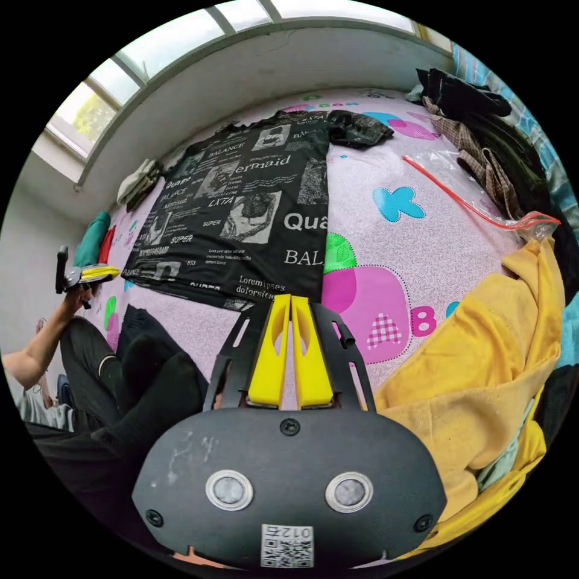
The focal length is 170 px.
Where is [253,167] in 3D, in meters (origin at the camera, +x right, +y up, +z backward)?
(-0.089, 0.317, -0.349)

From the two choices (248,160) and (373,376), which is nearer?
(373,376)

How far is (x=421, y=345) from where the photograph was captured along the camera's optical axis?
17.3 centimetres

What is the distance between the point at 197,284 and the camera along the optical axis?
0.30 metres

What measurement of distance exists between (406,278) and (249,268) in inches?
9.64

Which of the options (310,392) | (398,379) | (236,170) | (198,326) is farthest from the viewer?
(236,170)

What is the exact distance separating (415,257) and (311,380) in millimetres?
253

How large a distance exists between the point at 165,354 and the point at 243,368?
286 mm

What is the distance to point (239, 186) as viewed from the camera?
1.123 feet

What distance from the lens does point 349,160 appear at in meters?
0.28

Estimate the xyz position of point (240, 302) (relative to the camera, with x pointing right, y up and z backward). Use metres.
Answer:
(-0.078, -0.012, -0.267)

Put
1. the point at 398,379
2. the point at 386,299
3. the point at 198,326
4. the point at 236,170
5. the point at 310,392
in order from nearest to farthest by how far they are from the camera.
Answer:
1. the point at 310,392
2. the point at 398,379
3. the point at 386,299
4. the point at 198,326
5. the point at 236,170

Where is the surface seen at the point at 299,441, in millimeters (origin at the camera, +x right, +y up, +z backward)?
(3, -44, -39)

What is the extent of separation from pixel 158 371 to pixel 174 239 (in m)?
0.32

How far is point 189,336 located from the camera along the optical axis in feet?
0.92

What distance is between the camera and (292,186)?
0.30 m

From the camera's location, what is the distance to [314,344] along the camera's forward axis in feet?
0.26

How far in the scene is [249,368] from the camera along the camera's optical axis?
6.7 centimetres

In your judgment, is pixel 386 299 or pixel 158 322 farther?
pixel 158 322

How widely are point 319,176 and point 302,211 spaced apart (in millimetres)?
96

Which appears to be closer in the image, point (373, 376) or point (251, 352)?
point (251, 352)

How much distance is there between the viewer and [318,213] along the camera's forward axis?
0.27 m

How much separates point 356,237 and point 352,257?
0.03 meters
